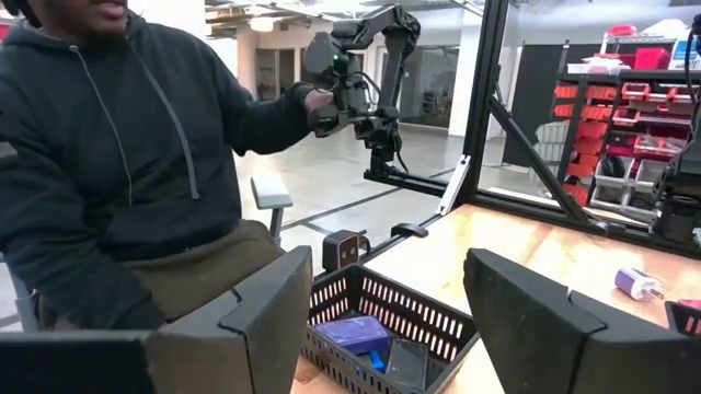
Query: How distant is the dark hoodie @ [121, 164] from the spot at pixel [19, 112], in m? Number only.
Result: 0.107
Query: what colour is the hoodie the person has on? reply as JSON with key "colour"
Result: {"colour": "black"}
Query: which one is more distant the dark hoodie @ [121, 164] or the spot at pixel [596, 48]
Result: spot at pixel [596, 48]
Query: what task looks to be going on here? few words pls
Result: Sorting small items into a basket
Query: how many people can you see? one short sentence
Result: There is one person in view.
